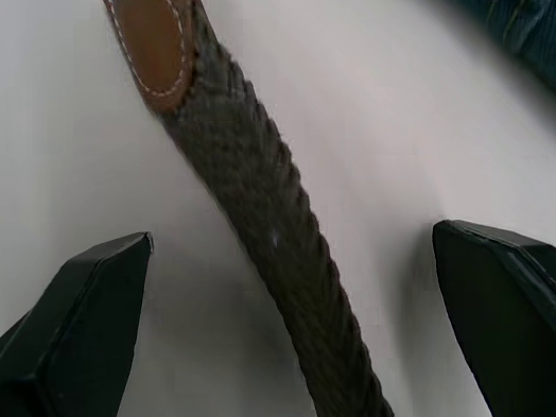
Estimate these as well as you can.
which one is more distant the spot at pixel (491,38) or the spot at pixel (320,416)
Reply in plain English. Of the spot at pixel (491,38) and the spot at pixel (320,416), the one farther from the camera is the spot at pixel (491,38).
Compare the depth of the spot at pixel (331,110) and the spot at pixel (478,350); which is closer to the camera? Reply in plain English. Comparing the spot at pixel (331,110) with the spot at pixel (478,350), the nearer to the camera is the spot at pixel (478,350).
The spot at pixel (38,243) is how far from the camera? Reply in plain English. The depth of the spot at pixel (38,243) is 98mm.
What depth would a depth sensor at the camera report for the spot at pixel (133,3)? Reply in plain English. From the viewpoint of this photo, the spot at pixel (133,3) is 89mm away.
